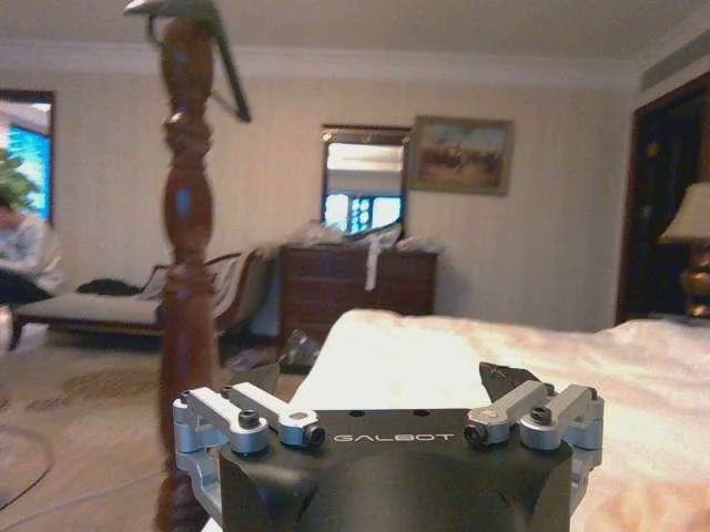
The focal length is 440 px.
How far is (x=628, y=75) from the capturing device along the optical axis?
3.522 m

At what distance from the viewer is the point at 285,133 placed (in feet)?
12.068

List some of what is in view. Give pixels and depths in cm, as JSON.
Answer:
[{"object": "tall dark turned-wood post", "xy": [188, 254], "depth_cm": 70.1}]

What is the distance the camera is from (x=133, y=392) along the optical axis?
8.109 feet

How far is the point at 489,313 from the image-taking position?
12.106 feet

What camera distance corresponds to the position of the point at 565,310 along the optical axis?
144.17 inches

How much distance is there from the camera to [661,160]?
3344mm

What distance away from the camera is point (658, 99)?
3177mm

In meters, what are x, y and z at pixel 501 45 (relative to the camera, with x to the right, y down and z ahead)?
(1.107, -1.752, 3.358)

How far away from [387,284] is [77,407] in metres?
2.036

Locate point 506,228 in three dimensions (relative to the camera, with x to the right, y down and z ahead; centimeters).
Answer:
(123.3, -36.3, 364.8)

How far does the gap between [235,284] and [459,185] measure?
6.465 ft

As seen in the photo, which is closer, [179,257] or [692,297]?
[179,257]

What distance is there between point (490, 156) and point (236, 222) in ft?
7.236

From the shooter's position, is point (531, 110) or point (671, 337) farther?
point (531, 110)

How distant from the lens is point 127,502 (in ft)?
4.809

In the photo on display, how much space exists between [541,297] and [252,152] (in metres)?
2.733

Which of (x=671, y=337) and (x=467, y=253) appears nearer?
(x=671, y=337)
